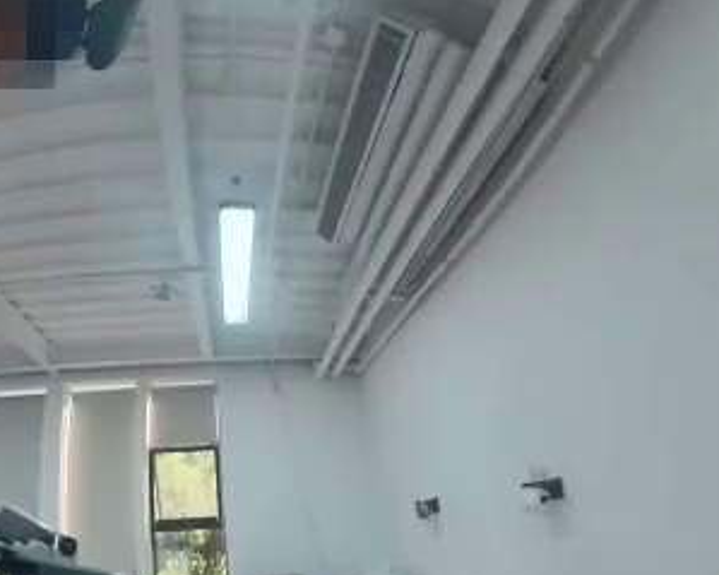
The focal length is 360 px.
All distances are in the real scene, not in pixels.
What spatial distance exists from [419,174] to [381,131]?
0.262 meters

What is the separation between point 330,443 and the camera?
3296 mm

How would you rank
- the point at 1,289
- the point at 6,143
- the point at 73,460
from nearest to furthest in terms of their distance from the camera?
the point at 6,143 → the point at 1,289 → the point at 73,460

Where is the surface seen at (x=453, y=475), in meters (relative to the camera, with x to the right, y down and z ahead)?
(0.635, 1.140, 2.093)

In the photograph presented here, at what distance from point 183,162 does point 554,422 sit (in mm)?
2036

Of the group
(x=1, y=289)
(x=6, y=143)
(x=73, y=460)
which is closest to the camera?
(x=6, y=143)

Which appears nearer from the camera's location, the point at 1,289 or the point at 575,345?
the point at 575,345

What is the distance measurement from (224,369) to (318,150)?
7.905 feet

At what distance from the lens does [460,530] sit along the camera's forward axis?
1.919m

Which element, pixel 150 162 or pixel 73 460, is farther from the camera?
pixel 73 460

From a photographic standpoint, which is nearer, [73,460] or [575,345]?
[575,345]

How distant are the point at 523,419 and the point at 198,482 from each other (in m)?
2.925

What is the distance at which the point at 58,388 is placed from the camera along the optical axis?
9.235ft

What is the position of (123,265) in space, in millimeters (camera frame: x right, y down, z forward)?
(-1613, -240, 2293)

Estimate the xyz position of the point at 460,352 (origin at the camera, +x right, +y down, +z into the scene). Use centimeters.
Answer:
(62.3, 37.4, 222.3)

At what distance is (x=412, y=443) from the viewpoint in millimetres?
2626

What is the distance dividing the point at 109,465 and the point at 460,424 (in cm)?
316.2

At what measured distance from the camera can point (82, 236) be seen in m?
1.979

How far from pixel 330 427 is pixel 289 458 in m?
0.526

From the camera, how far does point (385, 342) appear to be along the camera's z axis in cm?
325.7

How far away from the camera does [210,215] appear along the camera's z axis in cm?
217.0

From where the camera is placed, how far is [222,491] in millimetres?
2752

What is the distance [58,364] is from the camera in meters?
2.773
